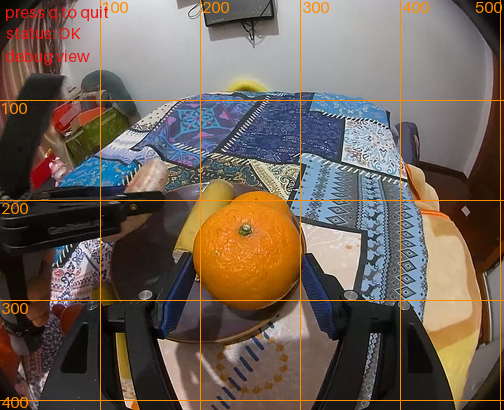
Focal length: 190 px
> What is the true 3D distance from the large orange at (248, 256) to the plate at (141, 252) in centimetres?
14.2
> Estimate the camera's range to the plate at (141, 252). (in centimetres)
17.9
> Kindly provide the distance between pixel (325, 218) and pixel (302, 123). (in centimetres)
23.8
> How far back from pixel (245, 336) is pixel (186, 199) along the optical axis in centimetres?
10.3
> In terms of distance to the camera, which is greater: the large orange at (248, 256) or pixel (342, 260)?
pixel (342, 260)
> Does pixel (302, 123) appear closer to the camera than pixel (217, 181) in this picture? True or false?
False.
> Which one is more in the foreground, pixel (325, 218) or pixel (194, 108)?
pixel (325, 218)
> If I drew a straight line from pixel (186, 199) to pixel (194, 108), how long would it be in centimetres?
29.9
